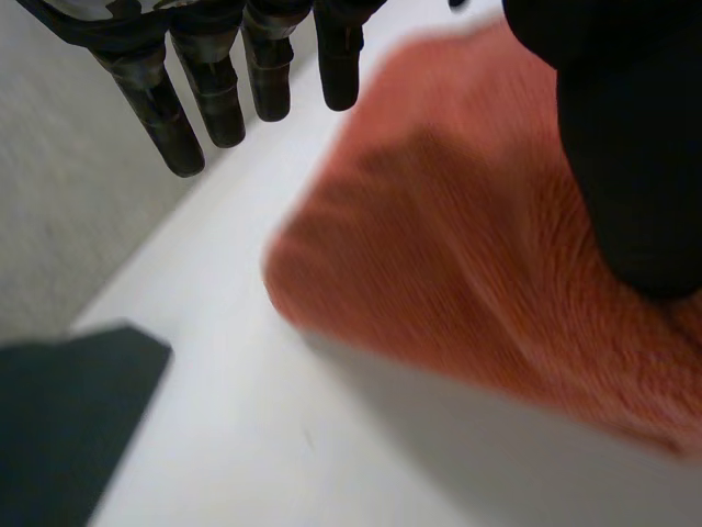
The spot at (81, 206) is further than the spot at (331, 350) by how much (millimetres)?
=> About 349mm.
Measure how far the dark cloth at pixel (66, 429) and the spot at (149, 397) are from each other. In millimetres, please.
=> About 51mm.
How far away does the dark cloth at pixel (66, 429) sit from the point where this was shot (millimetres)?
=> About 265mm.
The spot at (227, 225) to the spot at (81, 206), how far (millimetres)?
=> About 274mm.
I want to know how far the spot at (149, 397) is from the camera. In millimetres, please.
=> About 300mm.
